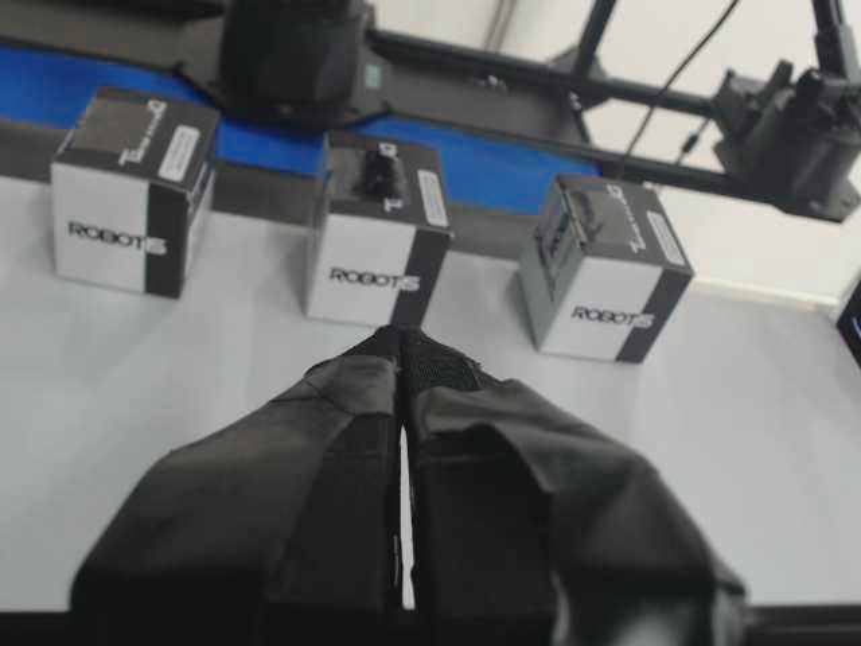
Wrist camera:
[request] What does the box at pixel (x=132, y=175) measure across (cm)?
[reply] roughly 6.1 cm
[request] Which of these is closer to the viewer: the barcode label at pixel (x=665, y=236) or the box at pixel (x=132, y=175)?
[reply] the box
[request] Determine the distance from the barcode label at pixel (x=665, y=236) to the box at pixel (x=132, y=175). Use cm.
[reply] roughly 21.0 cm
